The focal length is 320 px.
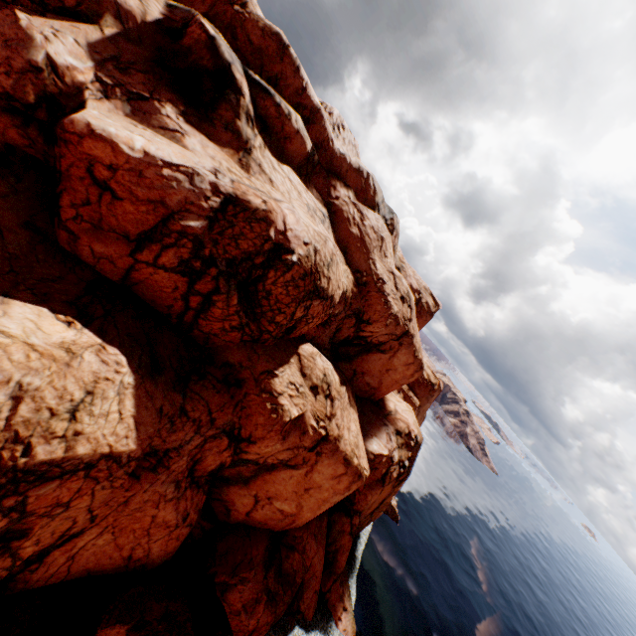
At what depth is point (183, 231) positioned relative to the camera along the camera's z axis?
15820 millimetres

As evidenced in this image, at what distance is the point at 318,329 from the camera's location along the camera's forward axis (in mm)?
27094

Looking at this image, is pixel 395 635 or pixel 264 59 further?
pixel 395 635

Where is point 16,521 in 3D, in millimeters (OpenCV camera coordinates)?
(-10277, 6925, 10836)

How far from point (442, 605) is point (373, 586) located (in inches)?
659

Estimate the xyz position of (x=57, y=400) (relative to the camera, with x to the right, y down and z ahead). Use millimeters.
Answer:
(-8998, 2862, 10969)

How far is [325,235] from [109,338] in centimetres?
1514

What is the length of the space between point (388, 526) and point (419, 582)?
7786 millimetres

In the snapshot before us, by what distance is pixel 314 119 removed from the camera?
91.7 feet

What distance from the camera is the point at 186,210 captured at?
1616 centimetres

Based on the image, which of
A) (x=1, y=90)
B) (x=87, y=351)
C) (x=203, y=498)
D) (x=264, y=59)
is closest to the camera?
(x=87, y=351)

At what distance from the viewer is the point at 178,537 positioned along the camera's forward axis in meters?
19.7

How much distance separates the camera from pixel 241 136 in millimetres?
21203

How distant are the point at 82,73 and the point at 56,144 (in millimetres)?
4837

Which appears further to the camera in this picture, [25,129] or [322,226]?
[322,226]

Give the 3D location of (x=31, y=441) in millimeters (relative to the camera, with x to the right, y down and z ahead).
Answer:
(-9199, 3970, 10203)

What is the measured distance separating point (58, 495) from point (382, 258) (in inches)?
1166

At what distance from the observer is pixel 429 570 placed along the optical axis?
4994 cm

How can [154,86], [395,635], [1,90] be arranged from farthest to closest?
[395,635]
[154,86]
[1,90]

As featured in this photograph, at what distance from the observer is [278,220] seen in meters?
18.5

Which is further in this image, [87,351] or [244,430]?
[244,430]

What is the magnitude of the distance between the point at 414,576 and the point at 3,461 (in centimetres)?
5443

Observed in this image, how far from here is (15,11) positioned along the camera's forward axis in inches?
560
